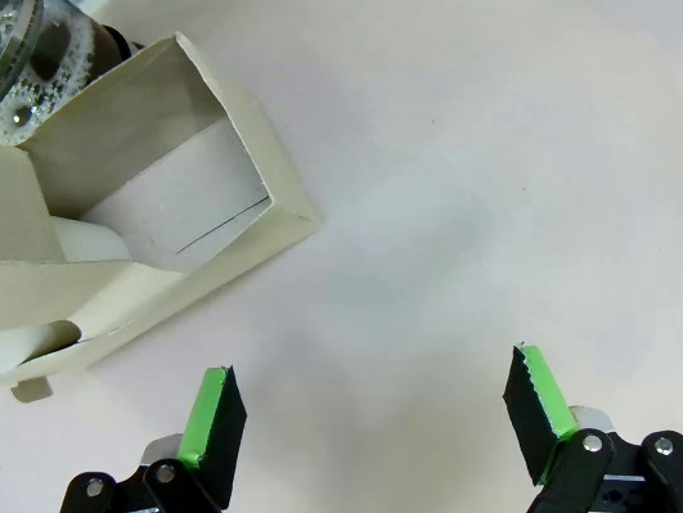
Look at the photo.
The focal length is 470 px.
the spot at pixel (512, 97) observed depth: 9.2 inches.
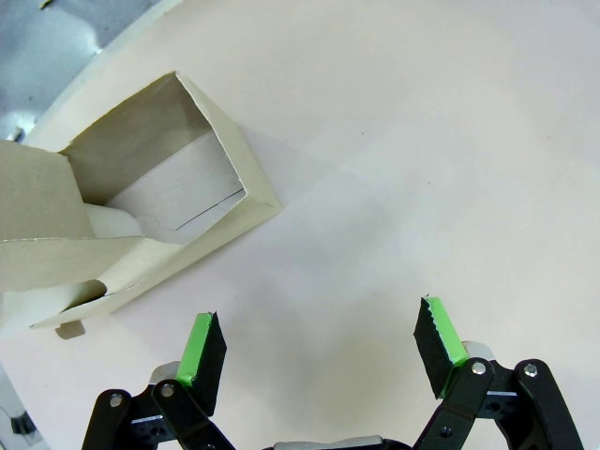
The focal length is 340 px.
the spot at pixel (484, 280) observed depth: 8.7 inches.
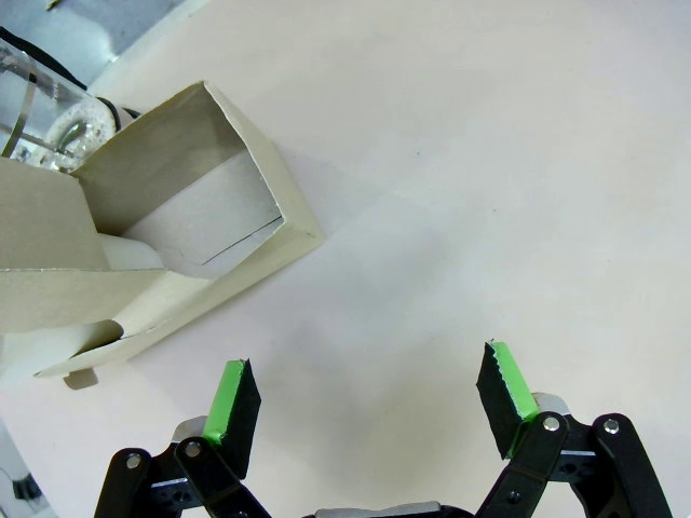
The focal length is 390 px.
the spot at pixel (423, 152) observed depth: 9.5 inches.
